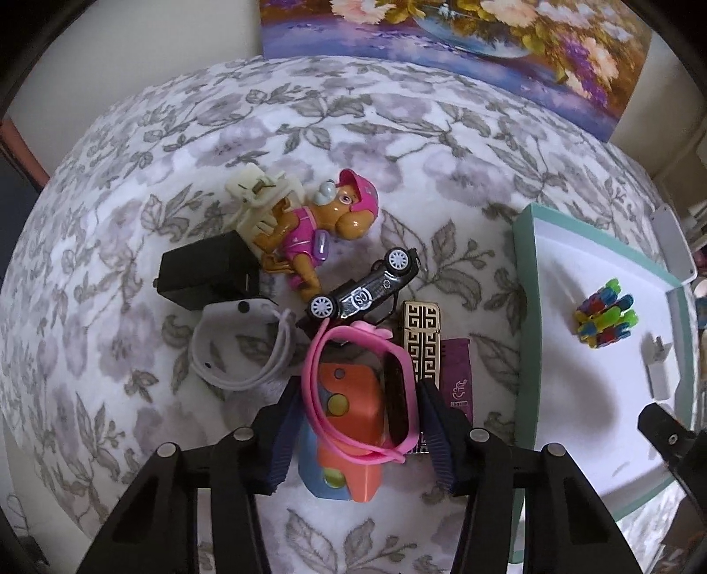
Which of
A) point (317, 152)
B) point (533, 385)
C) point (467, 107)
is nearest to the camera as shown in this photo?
point (533, 385)

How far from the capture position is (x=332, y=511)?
0.121m

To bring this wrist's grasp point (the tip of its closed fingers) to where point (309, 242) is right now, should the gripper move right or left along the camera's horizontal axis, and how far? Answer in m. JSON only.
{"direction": "left", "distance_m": 0.026}

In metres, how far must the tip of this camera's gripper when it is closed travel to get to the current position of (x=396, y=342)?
0.031

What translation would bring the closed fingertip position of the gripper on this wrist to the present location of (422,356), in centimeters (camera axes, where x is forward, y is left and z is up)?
(0.3, -3.3, 1.1)

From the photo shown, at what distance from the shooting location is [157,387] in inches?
5.39

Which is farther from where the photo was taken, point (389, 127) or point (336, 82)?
point (336, 82)

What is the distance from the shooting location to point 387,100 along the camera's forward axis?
0.205 m

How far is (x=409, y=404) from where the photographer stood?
110mm

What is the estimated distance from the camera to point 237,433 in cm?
7.4

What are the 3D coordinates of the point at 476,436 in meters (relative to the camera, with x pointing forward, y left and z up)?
(0.073, -0.037, -0.039)

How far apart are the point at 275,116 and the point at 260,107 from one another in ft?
0.177

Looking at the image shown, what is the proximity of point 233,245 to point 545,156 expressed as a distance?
1.020 feet

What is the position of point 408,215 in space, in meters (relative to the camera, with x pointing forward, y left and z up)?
(0.175, -0.035, 0.065)

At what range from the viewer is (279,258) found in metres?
0.151

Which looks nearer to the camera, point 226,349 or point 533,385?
point 533,385

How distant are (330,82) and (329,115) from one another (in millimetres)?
91

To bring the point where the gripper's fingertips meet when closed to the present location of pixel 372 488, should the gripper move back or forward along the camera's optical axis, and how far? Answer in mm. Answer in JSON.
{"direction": "back", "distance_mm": 20}

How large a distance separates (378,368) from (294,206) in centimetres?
10.4

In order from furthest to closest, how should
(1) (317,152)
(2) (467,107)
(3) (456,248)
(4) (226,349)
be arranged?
1. (2) (467,107)
2. (1) (317,152)
3. (3) (456,248)
4. (4) (226,349)

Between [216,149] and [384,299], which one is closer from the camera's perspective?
[384,299]

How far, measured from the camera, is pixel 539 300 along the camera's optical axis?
0.414 feet

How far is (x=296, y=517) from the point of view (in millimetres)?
119

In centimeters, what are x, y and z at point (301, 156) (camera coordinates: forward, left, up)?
(19.2, 4.6, 12.5)

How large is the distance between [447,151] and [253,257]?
0.177m

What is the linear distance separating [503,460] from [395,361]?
2.63 inches

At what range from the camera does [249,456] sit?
2.72 inches
